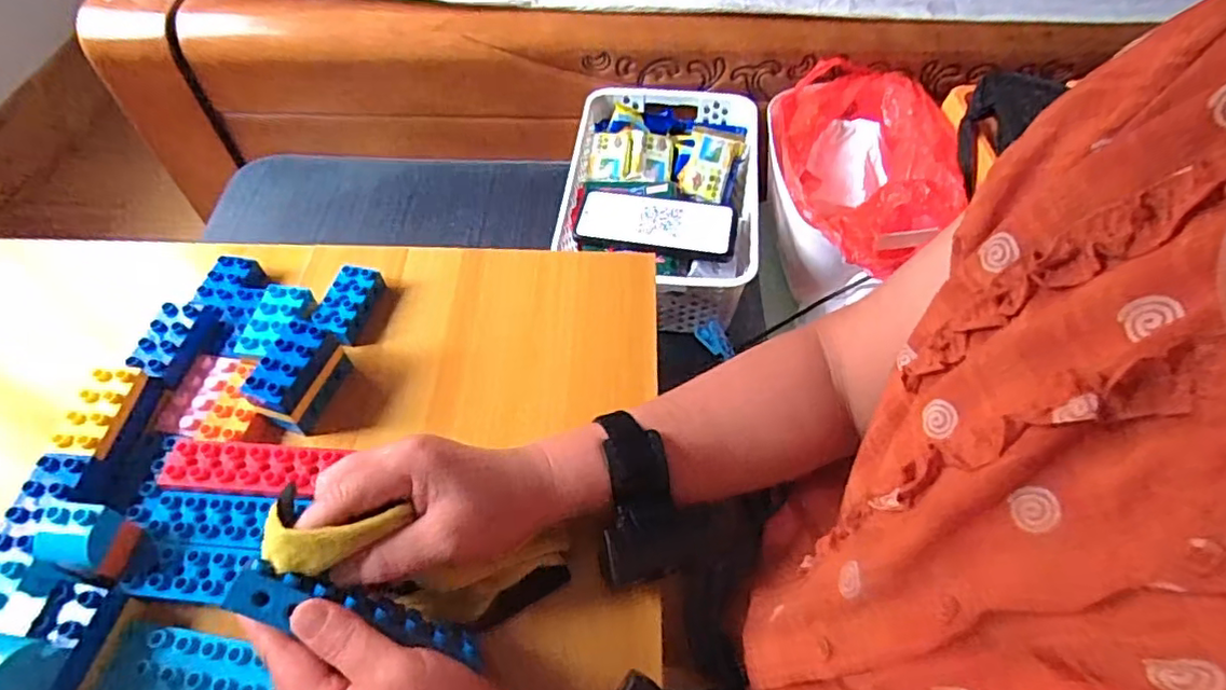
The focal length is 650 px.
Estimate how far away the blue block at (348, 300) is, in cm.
51.1
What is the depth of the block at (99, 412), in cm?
41.7
